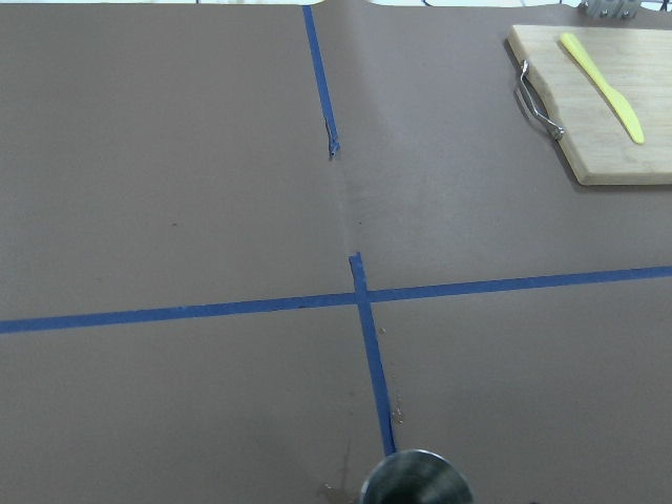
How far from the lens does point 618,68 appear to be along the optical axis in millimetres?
552

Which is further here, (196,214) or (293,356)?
(196,214)

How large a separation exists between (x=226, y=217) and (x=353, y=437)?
203 mm

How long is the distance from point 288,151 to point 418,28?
0.851 feet

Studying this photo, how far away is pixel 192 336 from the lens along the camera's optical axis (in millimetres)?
350

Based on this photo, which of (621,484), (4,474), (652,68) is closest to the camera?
(4,474)

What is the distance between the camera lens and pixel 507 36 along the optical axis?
593mm

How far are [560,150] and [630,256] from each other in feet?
0.426

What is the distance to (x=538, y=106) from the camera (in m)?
0.518

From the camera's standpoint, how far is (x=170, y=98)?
482mm

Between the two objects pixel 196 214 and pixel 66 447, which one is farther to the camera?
pixel 196 214

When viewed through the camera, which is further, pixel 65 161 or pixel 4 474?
pixel 65 161

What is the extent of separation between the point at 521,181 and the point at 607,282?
12.1cm

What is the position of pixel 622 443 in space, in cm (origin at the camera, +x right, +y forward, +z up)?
(19.8, 33.7, -13.1)

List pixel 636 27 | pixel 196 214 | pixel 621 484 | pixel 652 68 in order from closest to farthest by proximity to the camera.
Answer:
1. pixel 621 484
2. pixel 196 214
3. pixel 652 68
4. pixel 636 27

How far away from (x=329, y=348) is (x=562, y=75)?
0.406m

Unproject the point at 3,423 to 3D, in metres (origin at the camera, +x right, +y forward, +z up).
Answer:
(-0.211, 0.307, -0.107)

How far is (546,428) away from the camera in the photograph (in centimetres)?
33.7

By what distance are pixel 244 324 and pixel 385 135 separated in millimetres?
239

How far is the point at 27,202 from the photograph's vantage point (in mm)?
399

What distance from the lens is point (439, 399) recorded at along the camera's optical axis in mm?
342

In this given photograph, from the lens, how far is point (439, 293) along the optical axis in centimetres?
38.9

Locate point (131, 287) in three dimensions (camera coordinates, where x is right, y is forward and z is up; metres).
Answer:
(-0.154, 0.366, -0.024)
